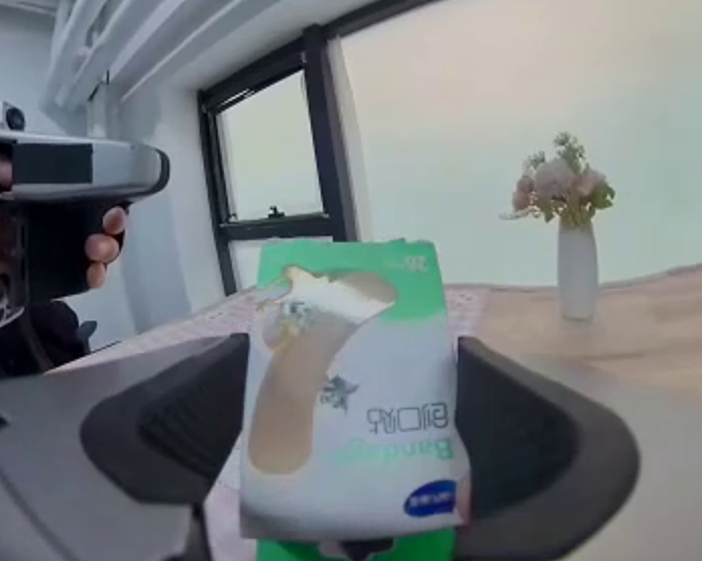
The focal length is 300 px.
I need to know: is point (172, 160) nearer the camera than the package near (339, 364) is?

No.

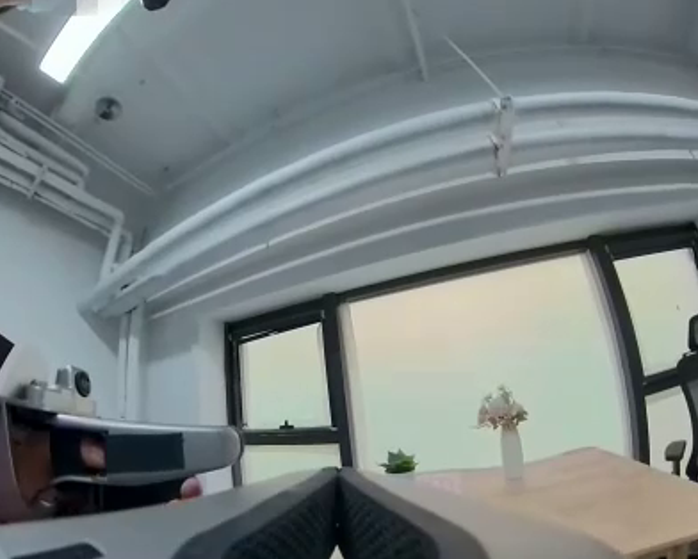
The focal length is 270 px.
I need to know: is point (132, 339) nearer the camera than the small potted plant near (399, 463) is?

No.

